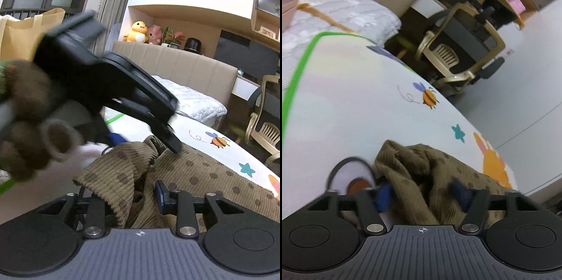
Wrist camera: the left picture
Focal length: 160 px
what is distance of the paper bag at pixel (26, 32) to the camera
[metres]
0.291
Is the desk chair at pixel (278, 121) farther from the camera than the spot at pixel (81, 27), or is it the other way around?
desk chair at pixel (278, 121)
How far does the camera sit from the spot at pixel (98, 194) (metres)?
0.087
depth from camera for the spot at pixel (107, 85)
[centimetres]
12.5
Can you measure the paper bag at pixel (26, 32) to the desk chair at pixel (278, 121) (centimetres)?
151.4
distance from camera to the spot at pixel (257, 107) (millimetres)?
1012
